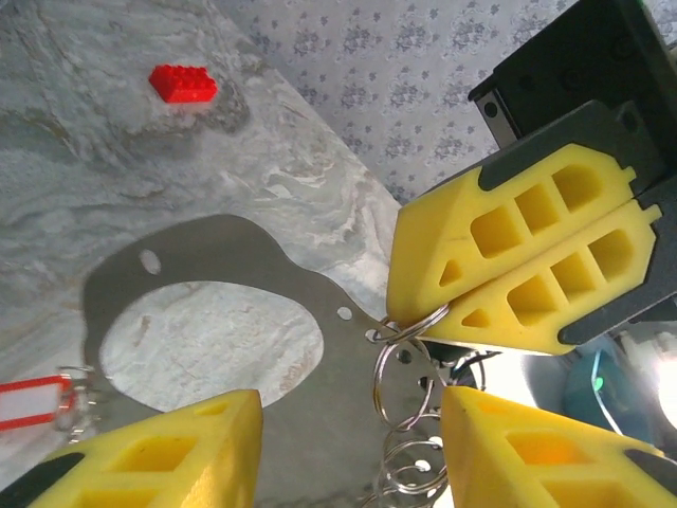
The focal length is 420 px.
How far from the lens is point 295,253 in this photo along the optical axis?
431mm

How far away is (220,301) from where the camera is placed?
33.4 centimetres

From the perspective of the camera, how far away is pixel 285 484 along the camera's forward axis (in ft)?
0.949

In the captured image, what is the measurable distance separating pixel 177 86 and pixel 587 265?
16.38 inches

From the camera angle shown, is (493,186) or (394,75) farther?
(394,75)

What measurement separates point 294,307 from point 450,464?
1.014 ft

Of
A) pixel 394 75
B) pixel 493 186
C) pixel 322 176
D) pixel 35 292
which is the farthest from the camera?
pixel 394 75

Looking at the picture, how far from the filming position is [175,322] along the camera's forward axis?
296mm

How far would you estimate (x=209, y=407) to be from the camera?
0.081 meters

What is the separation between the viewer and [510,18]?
0.584 meters

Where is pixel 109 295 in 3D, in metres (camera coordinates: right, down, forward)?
(-0.155, 0.027, 0.273)

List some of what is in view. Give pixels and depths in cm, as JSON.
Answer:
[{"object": "red key", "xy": [32, 400], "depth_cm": 21.6}]

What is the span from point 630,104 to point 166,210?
325 mm

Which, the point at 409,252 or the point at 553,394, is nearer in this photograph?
the point at 409,252

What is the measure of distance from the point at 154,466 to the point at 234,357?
0.826 feet

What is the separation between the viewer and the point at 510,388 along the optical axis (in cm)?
60.8

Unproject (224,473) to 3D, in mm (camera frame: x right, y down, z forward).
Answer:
(-20, 37, 69)

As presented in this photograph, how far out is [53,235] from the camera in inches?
10.54
